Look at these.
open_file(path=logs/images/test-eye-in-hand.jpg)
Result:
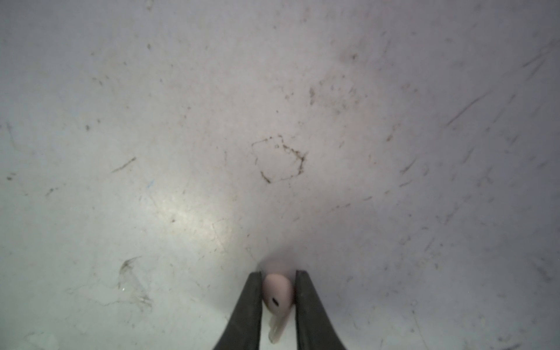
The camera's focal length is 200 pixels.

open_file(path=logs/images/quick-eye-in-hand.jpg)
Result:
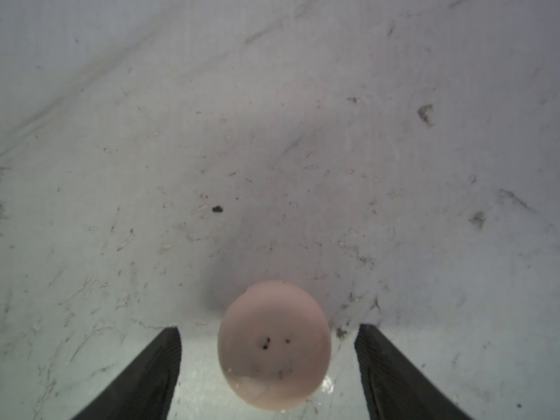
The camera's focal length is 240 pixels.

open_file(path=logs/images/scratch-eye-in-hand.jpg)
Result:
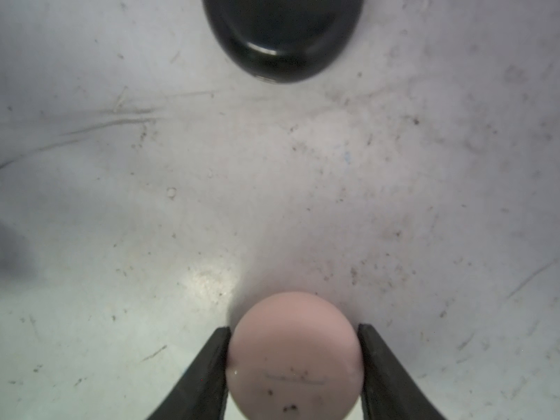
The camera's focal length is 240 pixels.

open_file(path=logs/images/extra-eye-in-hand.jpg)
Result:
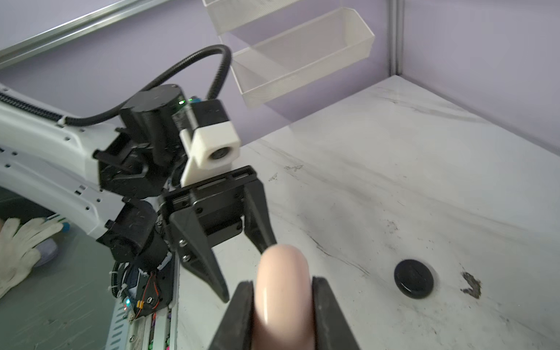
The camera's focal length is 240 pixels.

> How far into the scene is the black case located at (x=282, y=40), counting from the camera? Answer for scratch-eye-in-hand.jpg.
66 mm.
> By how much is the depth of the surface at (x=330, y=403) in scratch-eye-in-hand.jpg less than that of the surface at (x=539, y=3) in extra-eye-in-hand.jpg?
300 mm.
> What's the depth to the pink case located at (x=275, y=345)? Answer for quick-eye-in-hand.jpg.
87 mm.
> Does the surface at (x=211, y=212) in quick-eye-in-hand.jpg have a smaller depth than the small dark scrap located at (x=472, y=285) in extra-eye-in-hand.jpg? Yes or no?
Yes.
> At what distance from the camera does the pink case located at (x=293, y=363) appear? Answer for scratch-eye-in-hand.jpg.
75 mm.
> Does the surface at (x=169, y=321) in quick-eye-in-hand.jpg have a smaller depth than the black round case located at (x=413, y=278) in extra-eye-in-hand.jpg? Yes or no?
Yes.
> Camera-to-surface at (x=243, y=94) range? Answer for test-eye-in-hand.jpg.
87 mm.
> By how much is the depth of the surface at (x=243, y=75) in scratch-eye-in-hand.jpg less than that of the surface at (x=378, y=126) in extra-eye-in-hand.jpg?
520 mm.
